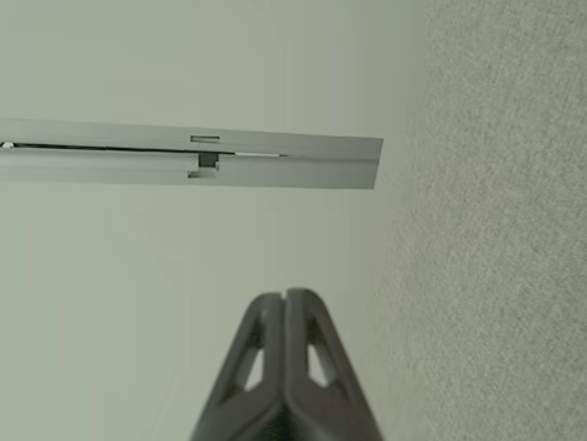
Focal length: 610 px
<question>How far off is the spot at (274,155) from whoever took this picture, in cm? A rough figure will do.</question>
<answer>77</answer>
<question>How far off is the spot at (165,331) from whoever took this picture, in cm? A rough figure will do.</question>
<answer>86</answer>
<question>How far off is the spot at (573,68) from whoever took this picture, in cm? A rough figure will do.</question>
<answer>21</answer>
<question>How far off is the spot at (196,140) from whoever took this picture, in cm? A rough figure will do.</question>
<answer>75</answer>
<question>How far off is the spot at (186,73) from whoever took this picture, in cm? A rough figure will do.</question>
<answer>71</answer>
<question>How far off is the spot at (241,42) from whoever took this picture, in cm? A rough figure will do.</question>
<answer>70</answer>
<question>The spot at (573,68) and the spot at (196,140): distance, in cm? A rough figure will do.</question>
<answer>58</answer>
